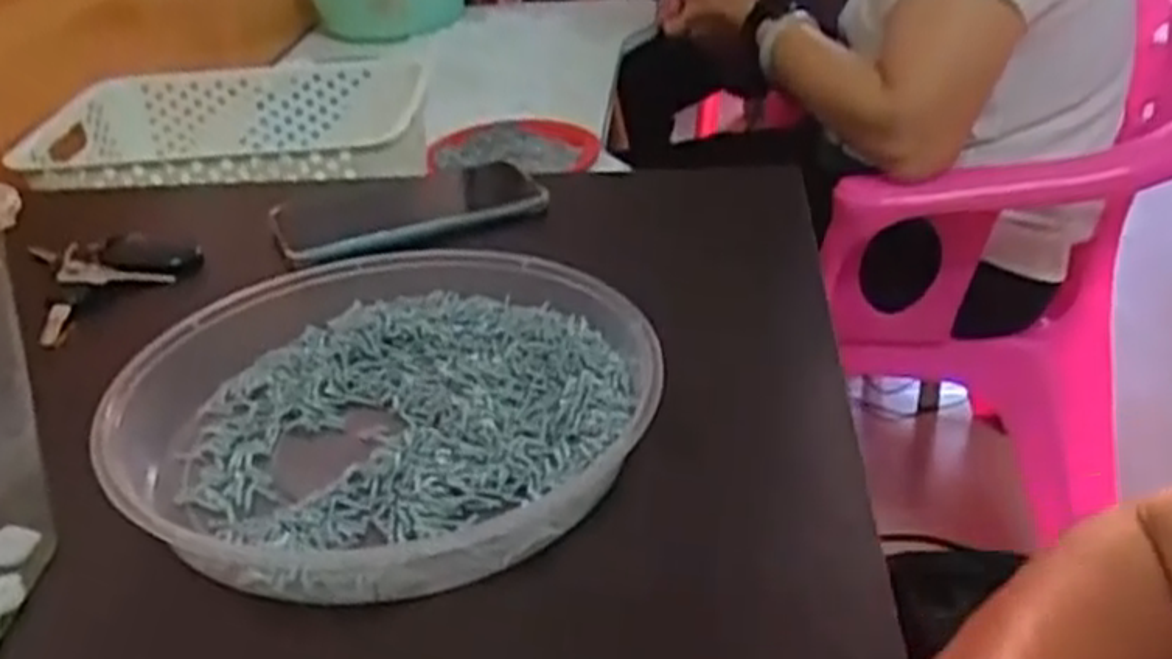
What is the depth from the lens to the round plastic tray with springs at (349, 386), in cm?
48.5
